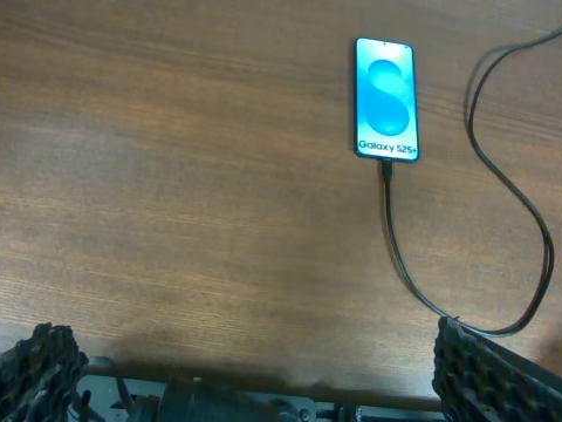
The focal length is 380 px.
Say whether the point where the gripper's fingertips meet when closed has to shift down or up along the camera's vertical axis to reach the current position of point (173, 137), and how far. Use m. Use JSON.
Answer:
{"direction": "up", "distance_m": 0.111}

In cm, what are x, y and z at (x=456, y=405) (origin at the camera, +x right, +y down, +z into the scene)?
(4.1, 4.6, 9.1)

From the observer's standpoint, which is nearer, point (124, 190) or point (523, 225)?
point (124, 190)

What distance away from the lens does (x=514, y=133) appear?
0.490 m

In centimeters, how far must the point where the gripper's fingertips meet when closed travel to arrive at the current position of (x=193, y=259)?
28.3

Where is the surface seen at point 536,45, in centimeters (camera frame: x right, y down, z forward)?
(35.2, -22.9, 54.0)

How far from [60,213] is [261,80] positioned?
25.6 cm

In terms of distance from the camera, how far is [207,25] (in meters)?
0.440

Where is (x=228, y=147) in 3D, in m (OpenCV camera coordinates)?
(-0.056, -0.068, 0.405)

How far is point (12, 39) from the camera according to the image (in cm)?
38.5

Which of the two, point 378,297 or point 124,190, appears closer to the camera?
point 124,190

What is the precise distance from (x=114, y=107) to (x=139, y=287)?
0.625ft

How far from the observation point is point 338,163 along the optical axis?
1.401 feet

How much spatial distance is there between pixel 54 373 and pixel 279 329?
0.298 metres

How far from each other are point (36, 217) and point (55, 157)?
6.2 cm

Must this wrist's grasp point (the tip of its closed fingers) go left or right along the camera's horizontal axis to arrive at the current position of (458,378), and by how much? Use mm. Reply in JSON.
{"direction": "right", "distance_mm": 48}

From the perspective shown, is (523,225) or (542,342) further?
(523,225)

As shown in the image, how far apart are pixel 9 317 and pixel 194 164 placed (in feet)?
0.716

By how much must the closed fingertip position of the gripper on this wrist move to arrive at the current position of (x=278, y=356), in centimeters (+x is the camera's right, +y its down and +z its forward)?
(0.3, 10.4, 26.5)

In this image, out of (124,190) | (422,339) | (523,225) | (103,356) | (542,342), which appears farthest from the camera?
(523,225)

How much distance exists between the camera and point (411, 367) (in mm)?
384

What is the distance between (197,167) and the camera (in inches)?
15.40

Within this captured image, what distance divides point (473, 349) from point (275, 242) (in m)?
0.307

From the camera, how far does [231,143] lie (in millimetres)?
406

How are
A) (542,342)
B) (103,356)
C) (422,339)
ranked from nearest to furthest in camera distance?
(103,356) → (422,339) → (542,342)

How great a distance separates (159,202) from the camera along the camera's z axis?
374 mm

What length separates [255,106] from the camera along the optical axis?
424 millimetres
